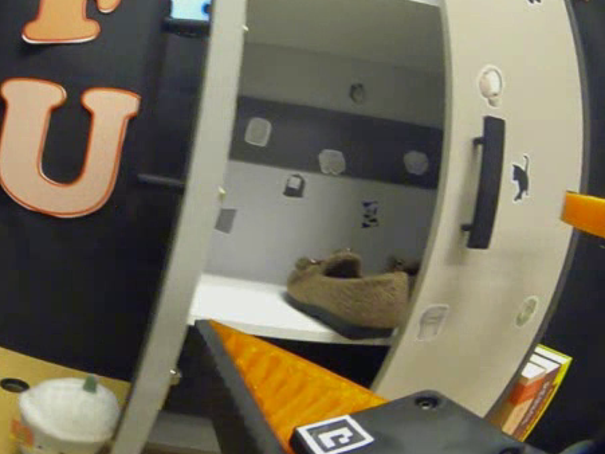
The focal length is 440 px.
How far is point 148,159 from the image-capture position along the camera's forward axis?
80.2cm

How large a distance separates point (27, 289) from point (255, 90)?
0.676 m

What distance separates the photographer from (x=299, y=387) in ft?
0.395

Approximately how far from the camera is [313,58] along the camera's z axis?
0.719 metres

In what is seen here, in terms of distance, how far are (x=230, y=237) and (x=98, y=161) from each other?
0.317 metres

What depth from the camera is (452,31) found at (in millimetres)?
445

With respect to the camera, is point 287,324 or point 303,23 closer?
point 287,324

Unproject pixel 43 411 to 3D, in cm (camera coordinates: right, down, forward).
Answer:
(-32.0, 32.6, 49.4)

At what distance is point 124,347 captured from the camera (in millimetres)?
885

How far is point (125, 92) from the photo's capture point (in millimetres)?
759

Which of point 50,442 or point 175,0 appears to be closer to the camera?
point 50,442

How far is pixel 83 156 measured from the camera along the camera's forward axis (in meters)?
0.759

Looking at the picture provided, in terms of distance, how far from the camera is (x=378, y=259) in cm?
82.0

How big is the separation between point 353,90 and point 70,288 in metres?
0.724

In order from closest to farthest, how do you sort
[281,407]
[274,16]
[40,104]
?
[281,407], [274,16], [40,104]

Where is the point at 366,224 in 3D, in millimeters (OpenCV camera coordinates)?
(121, 0, 800)

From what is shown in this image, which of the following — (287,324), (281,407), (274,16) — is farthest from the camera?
(274,16)

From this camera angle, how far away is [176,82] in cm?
79.0

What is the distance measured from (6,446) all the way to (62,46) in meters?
0.918

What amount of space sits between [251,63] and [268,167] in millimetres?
206

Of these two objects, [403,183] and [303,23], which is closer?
[303,23]

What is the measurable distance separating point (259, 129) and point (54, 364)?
2.499 ft

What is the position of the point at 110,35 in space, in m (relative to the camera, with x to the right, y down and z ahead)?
(-0.373, -0.449, 0.734)
